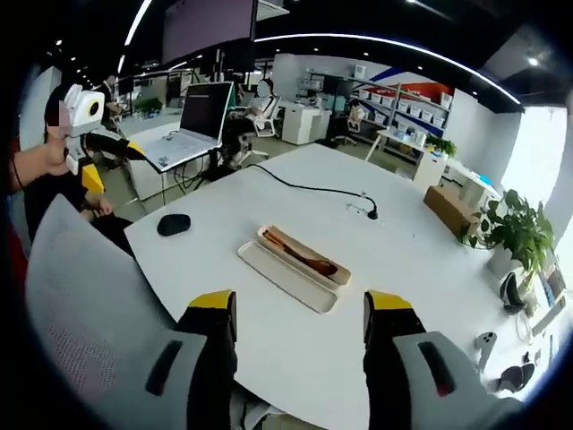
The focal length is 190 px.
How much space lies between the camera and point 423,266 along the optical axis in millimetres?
449

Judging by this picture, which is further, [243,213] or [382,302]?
[243,213]

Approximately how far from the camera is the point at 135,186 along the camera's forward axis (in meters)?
1.504

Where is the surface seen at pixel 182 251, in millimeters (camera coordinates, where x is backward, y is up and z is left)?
(-387, -99, 271)

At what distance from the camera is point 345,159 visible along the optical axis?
107.5 cm

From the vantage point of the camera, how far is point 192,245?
1.334 ft

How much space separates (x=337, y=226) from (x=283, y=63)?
21.668ft

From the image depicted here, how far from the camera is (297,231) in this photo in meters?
0.509

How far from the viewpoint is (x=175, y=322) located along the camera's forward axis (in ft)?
0.842

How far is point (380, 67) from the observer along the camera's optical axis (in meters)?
4.149

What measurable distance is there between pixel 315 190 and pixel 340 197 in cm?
9.7

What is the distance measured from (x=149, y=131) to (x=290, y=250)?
1894 millimetres

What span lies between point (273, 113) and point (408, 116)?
13.026 feet

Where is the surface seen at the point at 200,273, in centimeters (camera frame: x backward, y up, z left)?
(-35.2, -13.6, 20.2)

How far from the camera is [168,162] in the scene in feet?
1.653

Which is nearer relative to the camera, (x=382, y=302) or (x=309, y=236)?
(x=382, y=302)

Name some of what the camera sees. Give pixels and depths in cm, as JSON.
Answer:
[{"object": "table", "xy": [425, 269], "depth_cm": 43.9}, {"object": "cutlery case", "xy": [269, 237], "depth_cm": 46.1}]

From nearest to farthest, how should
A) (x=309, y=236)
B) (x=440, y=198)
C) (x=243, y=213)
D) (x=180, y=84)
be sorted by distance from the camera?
(x=309, y=236) < (x=243, y=213) < (x=440, y=198) < (x=180, y=84)
